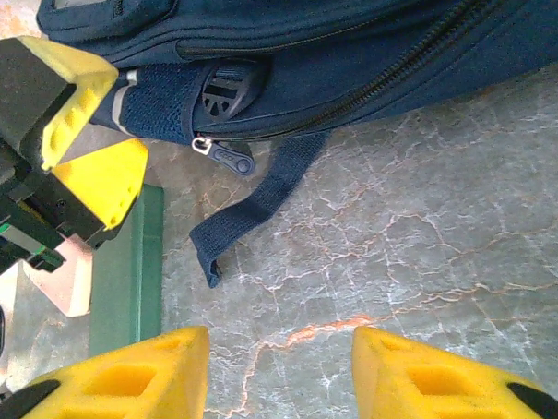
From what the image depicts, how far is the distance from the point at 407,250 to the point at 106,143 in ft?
1.080

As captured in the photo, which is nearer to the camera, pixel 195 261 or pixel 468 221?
pixel 468 221

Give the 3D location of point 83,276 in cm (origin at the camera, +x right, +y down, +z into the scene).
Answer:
(-17.7, 6.0, 32.4)

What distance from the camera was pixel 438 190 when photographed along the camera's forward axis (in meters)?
0.153

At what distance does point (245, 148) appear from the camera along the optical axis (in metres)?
0.228

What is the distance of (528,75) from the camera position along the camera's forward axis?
13.5cm

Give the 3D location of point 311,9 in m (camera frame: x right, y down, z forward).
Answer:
(0.014, -0.085, 0.152)

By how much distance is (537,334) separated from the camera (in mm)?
127

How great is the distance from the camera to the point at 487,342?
0.448 feet

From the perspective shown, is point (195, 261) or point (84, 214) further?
point (195, 261)

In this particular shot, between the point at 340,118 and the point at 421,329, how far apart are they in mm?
99

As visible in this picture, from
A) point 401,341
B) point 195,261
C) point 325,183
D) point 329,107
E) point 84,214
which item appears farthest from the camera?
point 195,261

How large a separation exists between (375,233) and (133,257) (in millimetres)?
190

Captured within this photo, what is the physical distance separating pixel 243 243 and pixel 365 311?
0.090 metres

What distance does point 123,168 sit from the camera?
0.244 metres

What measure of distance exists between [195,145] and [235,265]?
0.079 meters

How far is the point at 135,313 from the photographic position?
0.271 m

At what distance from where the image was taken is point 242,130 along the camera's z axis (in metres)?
0.194

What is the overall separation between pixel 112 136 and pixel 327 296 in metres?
0.289

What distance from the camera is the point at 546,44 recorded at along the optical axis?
0.123m

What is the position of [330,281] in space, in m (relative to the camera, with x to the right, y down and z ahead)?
(0.026, 0.037, 0.184)

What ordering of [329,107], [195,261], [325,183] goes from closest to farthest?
[329,107], [325,183], [195,261]
